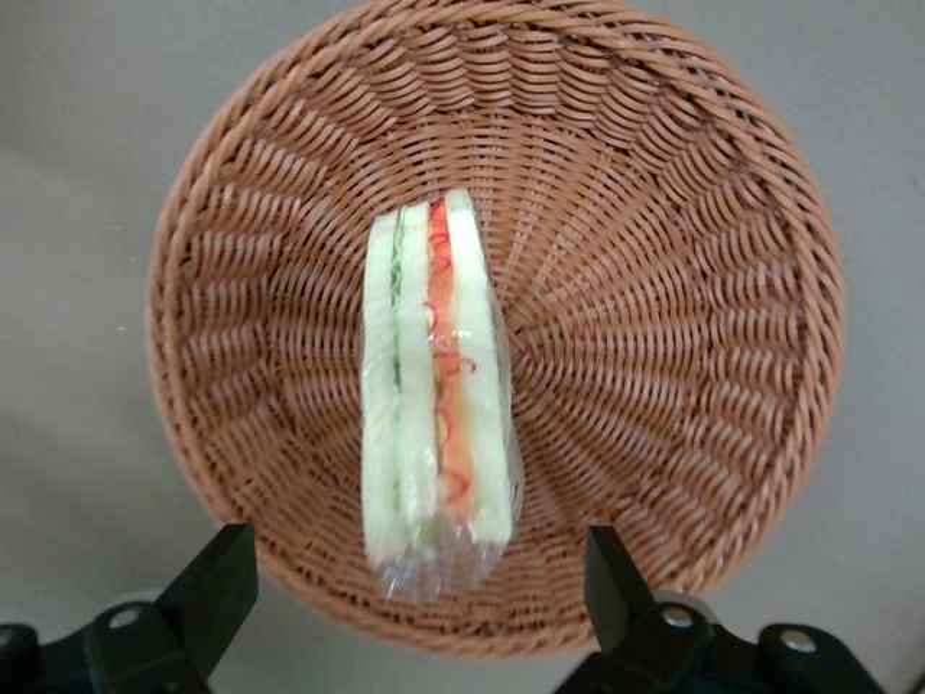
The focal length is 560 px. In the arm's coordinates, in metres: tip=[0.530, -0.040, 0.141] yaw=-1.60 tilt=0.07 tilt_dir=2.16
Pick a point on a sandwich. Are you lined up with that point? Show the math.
Sandwich: pixel (432, 389)
Where the gripper would land: (429, 515)
Offset right in the image: about -0.001 m
Offset up in the image: about 0.034 m
Image right, in the arm's axes = (cos(yaw), sin(yaw)) = (cos(-1.60), sin(-1.60)) = (-0.029, -1.000)
Image up, in the arm's axes = (-sin(yaw), cos(yaw)) = (1.000, -0.029)
Move = offset right * image right + offset up * image up = -0.001 * (-0.029, -1.000) + 0.034 * (1.000, -0.029) = (0.034, 0.000) m
New position = tip + move = (0.530, -0.040) + (0.034, 0.000) = (0.564, -0.040) m
Length of the move = sqrt(0.034^2 + 0.000^2) = 0.034 m
Lined up (within 0.02 m)? 0.034 >= 0.02, so no
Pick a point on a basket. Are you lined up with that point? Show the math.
Basket: pixel (680, 288)
Where the gripper would land: (429, 515)
Offset right in the image: about 0.107 m
Offset up in the image: about 0.061 m
Image right, in the arm's axes = (cos(yaw), sin(yaw)) = (cos(-1.60), sin(-1.60)) = (-0.029, -1.000)
Image up, in the arm's axes = (-sin(yaw), cos(yaw)) = (1.000, -0.029)
Move = offset right * image right + offset up * image up = 0.107 * (-0.029, -1.000) + 0.061 * (1.000, -0.029) = (0.058, -0.109) m
New position = tip + move = (0.530, -0.040) + (0.058, -0.109) = (0.588, -0.149) m
Length of the move = sqrt(0.058^2 + (-0.109)^2) = 0.123 m
Lined up (within 0.02 m)? 0.123 >= 0.02, so no
